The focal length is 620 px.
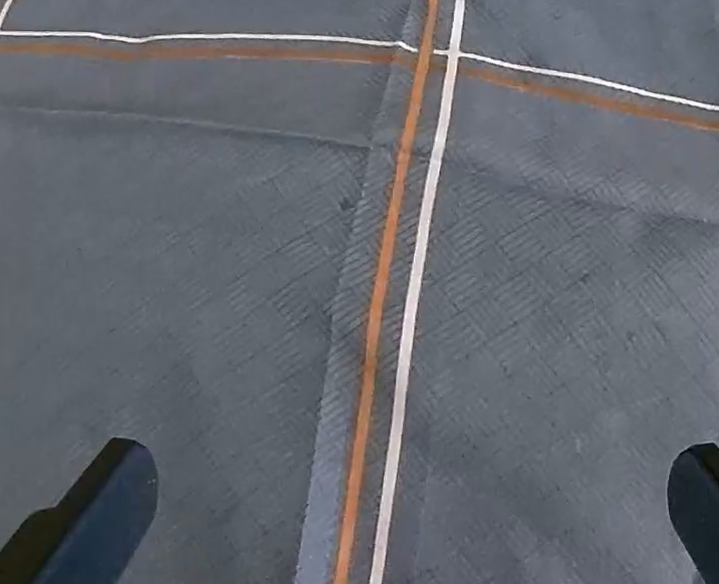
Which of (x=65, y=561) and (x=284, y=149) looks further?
(x=284, y=149)

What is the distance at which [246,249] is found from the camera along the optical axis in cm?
18.8

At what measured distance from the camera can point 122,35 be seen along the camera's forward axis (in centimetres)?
21.5

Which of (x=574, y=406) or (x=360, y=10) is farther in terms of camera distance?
(x=360, y=10)

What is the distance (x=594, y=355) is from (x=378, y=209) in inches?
3.07

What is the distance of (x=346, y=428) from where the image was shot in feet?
0.560

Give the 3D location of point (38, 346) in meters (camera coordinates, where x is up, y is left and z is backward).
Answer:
(-0.019, 0.107, -0.187)

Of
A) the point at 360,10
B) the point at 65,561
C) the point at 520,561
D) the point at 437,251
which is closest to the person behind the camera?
the point at 65,561

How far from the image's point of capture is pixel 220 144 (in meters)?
0.198

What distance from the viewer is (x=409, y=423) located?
0.555 ft

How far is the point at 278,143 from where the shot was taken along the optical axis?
196mm

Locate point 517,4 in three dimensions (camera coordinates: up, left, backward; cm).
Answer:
(10.3, -5.6, -20.0)

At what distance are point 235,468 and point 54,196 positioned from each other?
0.376 feet

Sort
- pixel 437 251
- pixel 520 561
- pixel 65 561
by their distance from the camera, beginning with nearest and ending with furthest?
pixel 65 561, pixel 520 561, pixel 437 251

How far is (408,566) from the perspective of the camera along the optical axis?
15.8 cm

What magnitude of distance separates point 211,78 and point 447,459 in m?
0.149

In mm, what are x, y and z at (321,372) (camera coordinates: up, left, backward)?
(-23, 11, -176)

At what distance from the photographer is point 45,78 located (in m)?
0.215

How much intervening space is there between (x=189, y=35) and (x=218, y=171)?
6.1cm

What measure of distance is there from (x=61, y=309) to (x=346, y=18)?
0.462ft

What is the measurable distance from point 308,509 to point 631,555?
92mm

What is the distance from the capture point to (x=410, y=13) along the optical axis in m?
0.204

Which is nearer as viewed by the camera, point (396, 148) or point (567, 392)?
point (567, 392)
